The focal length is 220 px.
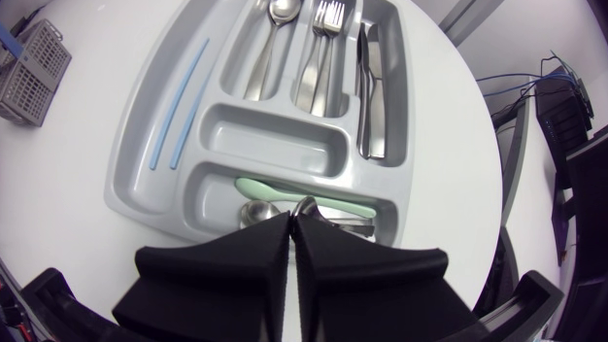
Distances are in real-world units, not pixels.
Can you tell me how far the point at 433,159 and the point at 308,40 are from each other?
223mm

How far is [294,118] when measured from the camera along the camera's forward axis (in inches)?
7.09

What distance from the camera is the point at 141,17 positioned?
0.724 ft

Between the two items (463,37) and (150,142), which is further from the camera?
(463,37)

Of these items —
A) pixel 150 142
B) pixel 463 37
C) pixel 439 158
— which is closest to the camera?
pixel 150 142

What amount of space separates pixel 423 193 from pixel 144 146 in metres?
0.32

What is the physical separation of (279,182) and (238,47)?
0.488 feet

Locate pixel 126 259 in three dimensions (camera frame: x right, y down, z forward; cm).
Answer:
(-18.6, 9.9, 16.4)

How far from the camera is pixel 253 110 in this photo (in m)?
0.18

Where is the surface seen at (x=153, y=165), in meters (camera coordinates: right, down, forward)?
(-0.153, -0.003, 0.188)

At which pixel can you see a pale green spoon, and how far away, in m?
(255, 189), 0.194 m

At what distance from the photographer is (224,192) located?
0.647ft

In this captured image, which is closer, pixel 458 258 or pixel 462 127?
pixel 458 258

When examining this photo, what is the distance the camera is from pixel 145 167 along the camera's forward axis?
0.612 feet

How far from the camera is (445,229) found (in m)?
0.24

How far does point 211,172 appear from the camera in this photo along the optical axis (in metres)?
0.19

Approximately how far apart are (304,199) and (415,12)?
1.477ft

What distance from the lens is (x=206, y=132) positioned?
0.18 metres
